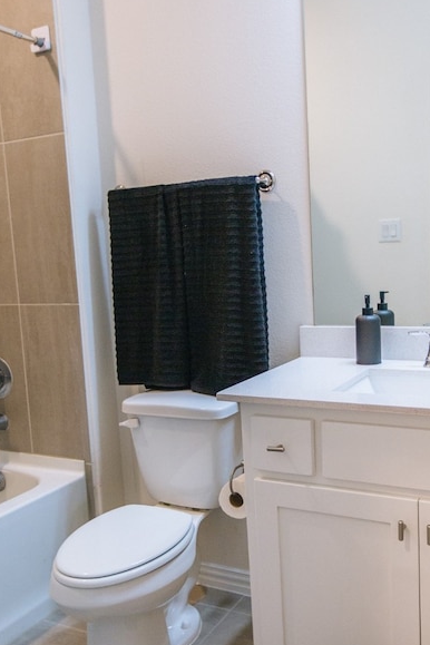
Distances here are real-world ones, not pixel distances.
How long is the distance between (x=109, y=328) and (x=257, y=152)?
850 mm

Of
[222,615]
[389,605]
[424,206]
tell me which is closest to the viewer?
[389,605]

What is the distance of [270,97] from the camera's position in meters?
1.90

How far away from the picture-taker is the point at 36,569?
2093 millimetres

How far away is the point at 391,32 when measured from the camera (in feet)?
5.60

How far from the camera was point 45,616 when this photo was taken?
2.13 meters

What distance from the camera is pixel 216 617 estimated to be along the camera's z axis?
203 centimetres

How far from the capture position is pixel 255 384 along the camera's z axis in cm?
153

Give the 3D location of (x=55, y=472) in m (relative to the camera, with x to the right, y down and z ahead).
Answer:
(-0.58, 0.55, 2.26)

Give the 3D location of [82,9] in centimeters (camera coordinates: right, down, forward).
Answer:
(-45, -107, 218)

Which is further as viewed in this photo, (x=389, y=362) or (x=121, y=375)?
(x=121, y=375)

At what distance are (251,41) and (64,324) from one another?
1130mm

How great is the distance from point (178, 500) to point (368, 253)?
3.18 feet

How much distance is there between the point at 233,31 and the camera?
1.94 meters

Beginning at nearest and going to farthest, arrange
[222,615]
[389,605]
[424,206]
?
1. [389,605]
2. [424,206]
3. [222,615]

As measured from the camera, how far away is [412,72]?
168 cm

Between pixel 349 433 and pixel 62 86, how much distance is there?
5.00 feet

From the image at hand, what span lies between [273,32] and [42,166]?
90 centimetres

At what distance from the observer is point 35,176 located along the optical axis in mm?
2214

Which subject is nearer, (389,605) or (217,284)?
(389,605)

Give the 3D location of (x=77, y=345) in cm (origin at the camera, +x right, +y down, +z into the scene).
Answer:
(-48, 8, 221)

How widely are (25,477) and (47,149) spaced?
1177mm

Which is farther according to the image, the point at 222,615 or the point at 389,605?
the point at 222,615
